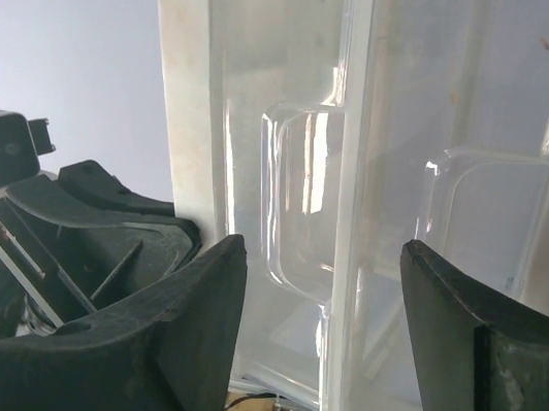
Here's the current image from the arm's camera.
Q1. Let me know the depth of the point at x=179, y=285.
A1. 0.103 meters

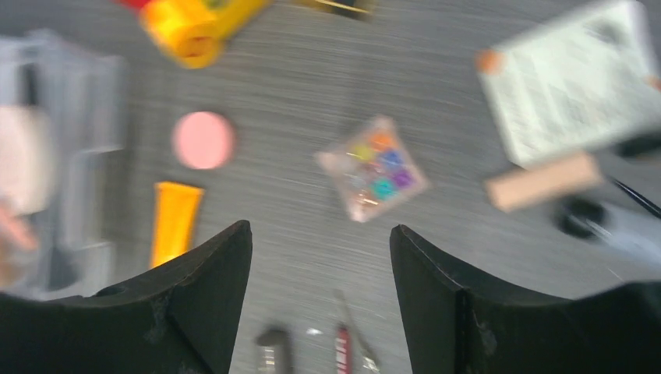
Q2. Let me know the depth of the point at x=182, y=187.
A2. 0.338 meters

